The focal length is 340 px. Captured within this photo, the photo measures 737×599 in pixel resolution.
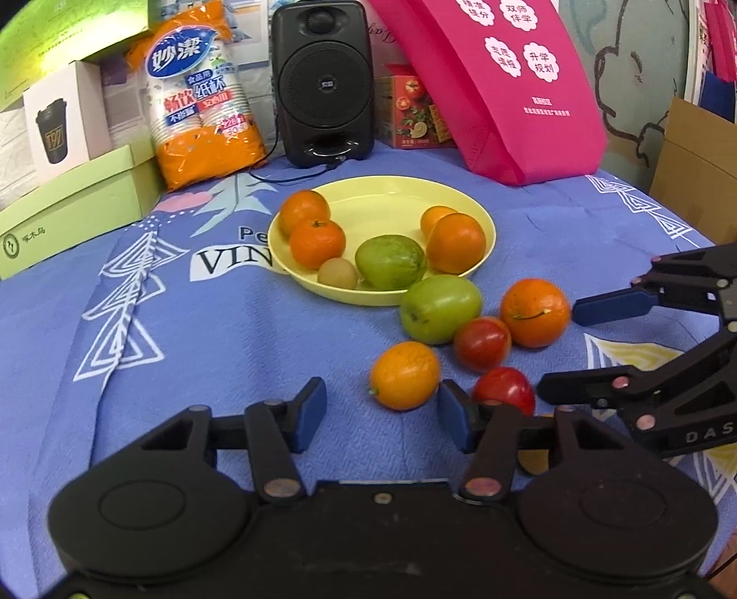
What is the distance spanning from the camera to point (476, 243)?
224 millimetres

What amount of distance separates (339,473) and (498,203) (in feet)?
0.99

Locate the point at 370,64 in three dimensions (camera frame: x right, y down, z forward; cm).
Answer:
(-1.3, -30.3, 35.7)

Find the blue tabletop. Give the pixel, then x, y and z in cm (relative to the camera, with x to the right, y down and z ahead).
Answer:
[194, 331], at (-11.6, 1.7, 19.0)

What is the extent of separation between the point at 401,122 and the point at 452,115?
0.09 meters

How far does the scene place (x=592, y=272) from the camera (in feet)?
0.80

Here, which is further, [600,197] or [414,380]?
[600,197]

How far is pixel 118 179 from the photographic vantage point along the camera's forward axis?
0.28m

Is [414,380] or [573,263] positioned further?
[573,263]

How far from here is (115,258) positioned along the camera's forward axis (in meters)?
0.26

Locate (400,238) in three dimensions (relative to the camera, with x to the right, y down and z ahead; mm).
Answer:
(13, -42, 219)

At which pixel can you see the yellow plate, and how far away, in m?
[392,193], 0.334 m

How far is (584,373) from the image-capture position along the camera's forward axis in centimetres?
13.9

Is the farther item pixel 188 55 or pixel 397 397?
pixel 188 55

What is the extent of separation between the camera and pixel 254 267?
23.3cm

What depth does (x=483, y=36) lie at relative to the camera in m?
0.35

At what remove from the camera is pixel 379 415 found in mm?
152

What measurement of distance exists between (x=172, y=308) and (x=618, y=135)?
1.10 metres

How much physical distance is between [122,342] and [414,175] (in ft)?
1.12
